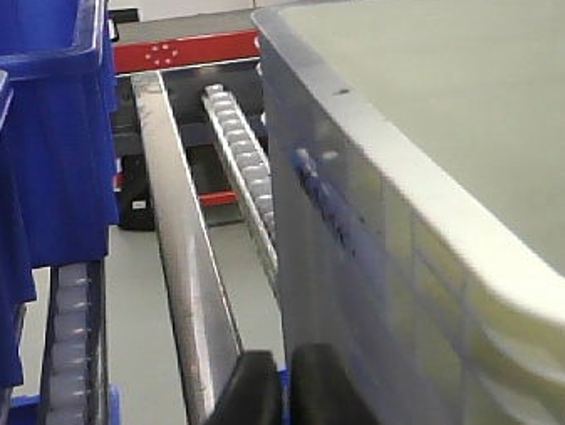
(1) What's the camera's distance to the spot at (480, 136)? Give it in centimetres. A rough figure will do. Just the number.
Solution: 43
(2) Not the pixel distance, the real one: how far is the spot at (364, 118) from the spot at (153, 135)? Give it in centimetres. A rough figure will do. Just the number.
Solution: 66
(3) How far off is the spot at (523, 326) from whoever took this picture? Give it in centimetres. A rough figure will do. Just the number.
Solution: 15
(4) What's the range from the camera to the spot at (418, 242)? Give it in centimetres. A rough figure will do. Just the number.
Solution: 18
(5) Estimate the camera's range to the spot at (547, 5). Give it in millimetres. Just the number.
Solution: 408
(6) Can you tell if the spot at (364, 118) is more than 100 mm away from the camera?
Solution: Yes
